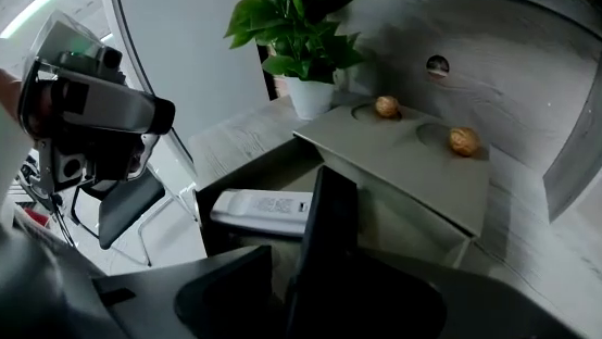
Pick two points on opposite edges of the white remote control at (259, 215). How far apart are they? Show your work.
Actual size ≈ 4.8 cm
Opposite edges: (256, 233), (264, 190)
Size in pixels = √((264 - 256)² + (233 - 190)²) = 44 px
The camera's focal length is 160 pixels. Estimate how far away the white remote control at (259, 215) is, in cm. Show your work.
Depth = focal length · actual size / size in pixels = 160 · 4.8 / 44 = 17.5 cm
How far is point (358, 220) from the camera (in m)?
0.166
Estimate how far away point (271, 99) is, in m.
0.863
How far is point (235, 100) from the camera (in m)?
0.720
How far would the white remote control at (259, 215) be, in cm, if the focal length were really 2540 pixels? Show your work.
Depth = focal length · actual size / size in pixels = 2540 · 4.8 / 44 = 277.1 cm
